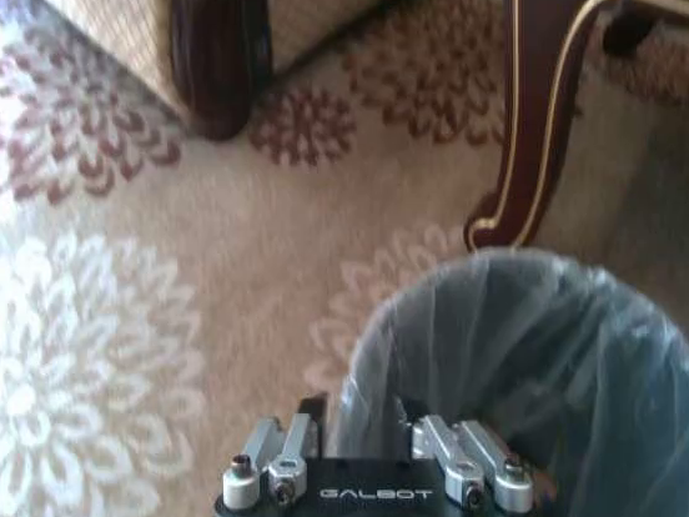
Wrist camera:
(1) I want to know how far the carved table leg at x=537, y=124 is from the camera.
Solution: ~0.552 metres.
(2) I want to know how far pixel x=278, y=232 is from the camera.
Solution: ~0.697 metres.
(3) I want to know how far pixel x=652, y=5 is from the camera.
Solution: ~0.417 metres.
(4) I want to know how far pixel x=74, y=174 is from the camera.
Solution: ~0.764 metres.
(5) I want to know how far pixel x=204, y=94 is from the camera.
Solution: ~0.764 metres.
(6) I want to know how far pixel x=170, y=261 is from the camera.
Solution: ~0.658 metres.
